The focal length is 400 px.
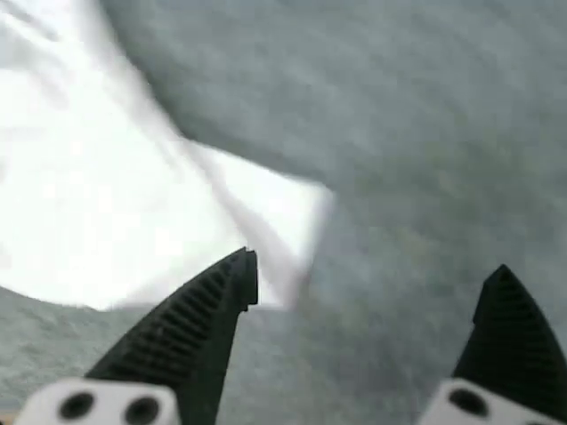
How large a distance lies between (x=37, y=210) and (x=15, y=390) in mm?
120

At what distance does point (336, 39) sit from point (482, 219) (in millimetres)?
86

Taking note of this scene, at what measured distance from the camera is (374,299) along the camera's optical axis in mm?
175

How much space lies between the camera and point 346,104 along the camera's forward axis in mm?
138

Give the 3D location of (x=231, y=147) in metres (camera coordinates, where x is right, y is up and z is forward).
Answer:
(-0.019, 0.024, 0.146)

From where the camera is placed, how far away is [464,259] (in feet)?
0.54

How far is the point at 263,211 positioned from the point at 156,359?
80 millimetres

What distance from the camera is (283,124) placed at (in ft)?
0.47

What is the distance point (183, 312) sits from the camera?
101mm

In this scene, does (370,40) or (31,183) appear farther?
(31,183)

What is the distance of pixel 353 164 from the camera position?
148 mm

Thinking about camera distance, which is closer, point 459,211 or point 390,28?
point 390,28

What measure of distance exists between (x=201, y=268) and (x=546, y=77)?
5.61 inches

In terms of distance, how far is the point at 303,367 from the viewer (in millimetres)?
196

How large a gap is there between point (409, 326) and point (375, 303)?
0.066 feet

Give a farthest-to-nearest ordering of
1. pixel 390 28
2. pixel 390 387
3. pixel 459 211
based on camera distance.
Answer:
pixel 390 387 → pixel 459 211 → pixel 390 28

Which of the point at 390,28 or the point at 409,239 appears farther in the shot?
the point at 409,239

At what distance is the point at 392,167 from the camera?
0.484 ft

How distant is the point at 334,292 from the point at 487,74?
100mm

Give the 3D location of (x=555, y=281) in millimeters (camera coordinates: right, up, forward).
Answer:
(111, -28, 167)

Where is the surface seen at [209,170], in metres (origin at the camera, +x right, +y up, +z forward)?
(-0.028, 0.016, 0.150)

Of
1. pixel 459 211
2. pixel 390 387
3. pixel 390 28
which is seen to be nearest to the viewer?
pixel 390 28

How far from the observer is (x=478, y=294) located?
0.560ft
